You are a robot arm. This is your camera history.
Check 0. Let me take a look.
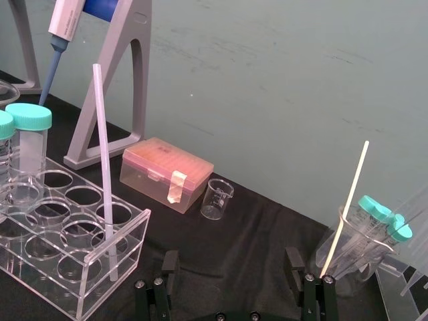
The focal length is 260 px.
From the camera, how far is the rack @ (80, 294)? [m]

0.186 m.

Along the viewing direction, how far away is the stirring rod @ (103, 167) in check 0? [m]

0.233 m.

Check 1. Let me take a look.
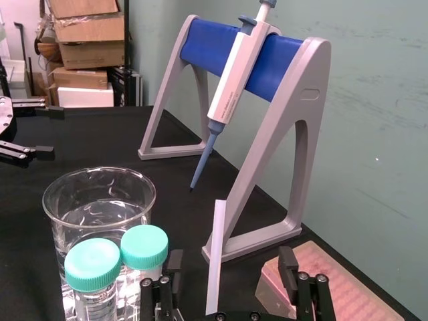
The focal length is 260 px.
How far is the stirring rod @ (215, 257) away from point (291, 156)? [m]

0.658 m.

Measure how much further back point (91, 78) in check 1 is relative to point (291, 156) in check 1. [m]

0.843 m.

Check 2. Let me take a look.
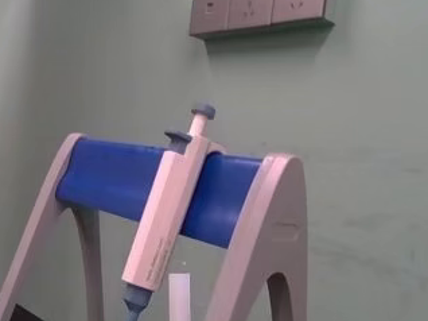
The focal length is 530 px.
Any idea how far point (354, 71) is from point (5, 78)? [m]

1.074 m.

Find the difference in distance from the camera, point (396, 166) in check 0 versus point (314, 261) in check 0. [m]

0.307 m.

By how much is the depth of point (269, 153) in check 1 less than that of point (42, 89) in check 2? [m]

1.055 m.

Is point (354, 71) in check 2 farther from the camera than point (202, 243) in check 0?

Yes.

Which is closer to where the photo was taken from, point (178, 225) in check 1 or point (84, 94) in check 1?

Point (178, 225) in check 1.

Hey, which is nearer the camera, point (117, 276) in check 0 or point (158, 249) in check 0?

Point (117, 276) in check 0.

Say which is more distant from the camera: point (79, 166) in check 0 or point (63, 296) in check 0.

Point (79, 166) in check 0.

